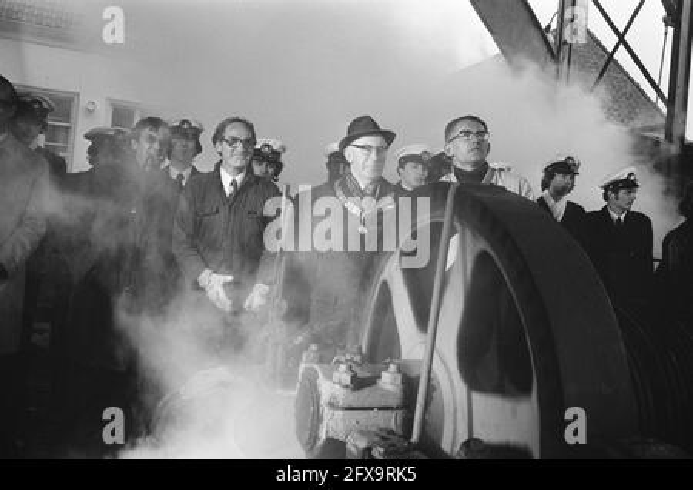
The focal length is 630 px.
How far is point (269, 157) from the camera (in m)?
3.689
